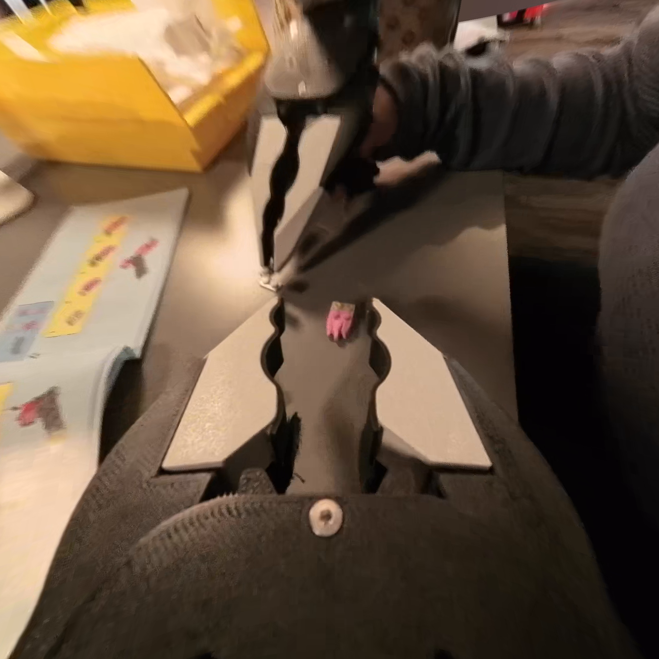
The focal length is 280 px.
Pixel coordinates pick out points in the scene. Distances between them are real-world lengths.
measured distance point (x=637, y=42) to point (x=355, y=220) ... 0.256 metres
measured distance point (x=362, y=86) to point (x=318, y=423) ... 0.198 metres
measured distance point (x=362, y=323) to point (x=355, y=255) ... 0.065 metres
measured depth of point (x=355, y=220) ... 0.245 metres
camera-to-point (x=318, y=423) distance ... 0.158 metres
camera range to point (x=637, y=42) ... 0.217 metres
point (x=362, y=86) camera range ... 0.162 metres
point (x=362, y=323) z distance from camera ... 0.189 metres
